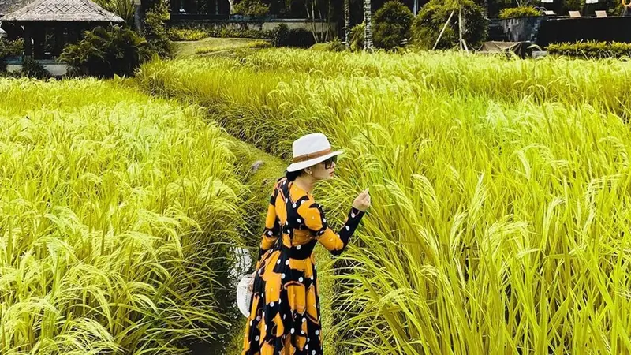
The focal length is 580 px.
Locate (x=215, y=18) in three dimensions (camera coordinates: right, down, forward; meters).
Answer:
(-5.53, -8.80, 31.92)

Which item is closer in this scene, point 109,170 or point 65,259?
point 65,259

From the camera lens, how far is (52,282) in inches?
105

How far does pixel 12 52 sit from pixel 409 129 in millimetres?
24626

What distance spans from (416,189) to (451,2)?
13392 mm

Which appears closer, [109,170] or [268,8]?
[109,170]

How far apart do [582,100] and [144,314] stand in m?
4.33

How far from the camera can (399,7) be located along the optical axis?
812 inches

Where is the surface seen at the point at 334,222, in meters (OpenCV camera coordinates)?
(0.14, 0.32, 4.07)

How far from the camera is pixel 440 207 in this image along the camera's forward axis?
2889 mm

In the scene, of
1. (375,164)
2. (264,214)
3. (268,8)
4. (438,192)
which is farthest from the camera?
(268,8)

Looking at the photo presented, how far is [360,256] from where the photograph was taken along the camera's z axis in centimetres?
319

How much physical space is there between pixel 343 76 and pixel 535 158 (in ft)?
18.2

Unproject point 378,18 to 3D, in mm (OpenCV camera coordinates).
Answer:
(2308, -5777, 20953)

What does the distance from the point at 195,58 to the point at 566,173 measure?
17627 millimetres

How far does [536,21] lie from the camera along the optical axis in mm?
18797

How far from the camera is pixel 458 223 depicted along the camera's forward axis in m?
2.21

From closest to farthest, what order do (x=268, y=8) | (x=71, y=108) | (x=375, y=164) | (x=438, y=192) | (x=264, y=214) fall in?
(x=438, y=192) → (x=375, y=164) → (x=264, y=214) → (x=71, y=108) → (x=268, y=8)

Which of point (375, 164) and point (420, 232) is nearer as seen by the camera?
point (420, 232)

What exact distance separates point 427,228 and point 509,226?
0.56 metres

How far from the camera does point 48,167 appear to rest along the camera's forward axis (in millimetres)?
4281

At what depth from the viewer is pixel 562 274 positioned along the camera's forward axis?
2234 millimetres

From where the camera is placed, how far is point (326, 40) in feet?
100.0
